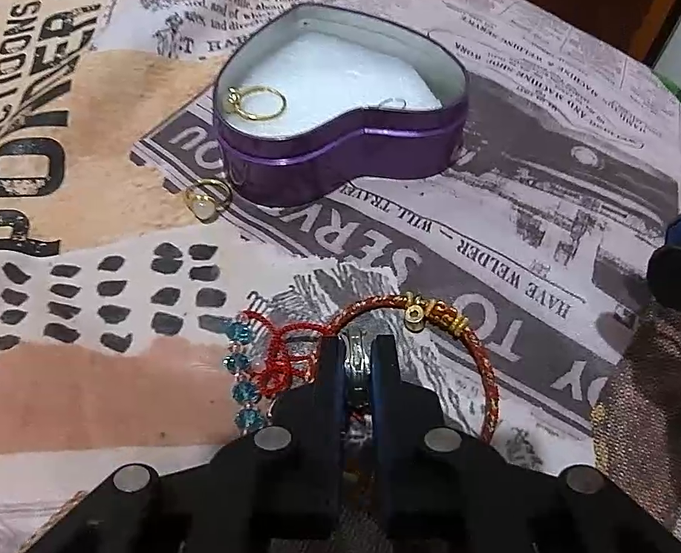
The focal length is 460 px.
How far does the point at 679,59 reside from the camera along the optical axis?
32.65 inches

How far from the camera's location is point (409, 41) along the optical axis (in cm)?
18.2

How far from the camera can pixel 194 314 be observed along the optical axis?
14.1 cm

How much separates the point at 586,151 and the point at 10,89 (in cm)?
30.2

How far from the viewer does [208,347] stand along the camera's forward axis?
13.5cm

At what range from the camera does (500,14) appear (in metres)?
0.246

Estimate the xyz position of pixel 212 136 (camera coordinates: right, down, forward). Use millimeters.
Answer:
(-57, -61, 188)

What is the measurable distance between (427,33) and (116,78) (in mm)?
168

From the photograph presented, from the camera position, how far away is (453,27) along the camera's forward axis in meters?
0.231

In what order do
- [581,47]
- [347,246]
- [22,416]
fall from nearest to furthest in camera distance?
[22,416]
[347,246]
[581,47]

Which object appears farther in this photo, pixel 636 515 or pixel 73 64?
pixel 73 64

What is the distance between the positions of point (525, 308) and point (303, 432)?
0.090 meters

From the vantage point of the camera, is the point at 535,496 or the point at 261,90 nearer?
the point at 535,496

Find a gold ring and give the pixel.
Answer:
(260, 102)

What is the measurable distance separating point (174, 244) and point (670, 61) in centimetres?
127.5

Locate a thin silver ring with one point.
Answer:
[396,102]

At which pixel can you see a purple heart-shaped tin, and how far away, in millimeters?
(344, 162), 163 millimeters

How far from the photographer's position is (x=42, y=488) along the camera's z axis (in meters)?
0.085

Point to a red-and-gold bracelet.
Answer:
(481, 359)

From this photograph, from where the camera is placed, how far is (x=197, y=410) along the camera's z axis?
0.121 m

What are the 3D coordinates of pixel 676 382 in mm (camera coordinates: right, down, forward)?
(114, 39, 122)
